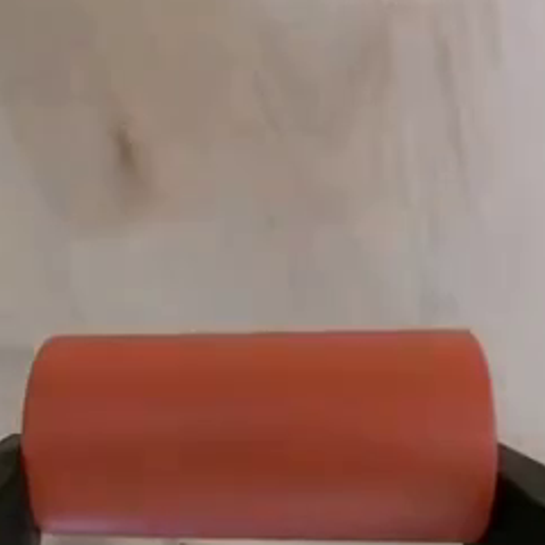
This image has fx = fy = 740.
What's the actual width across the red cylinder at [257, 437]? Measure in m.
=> 0.026 m
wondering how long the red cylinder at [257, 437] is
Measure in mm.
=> 57 mm
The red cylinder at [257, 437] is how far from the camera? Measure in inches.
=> 3.5 in
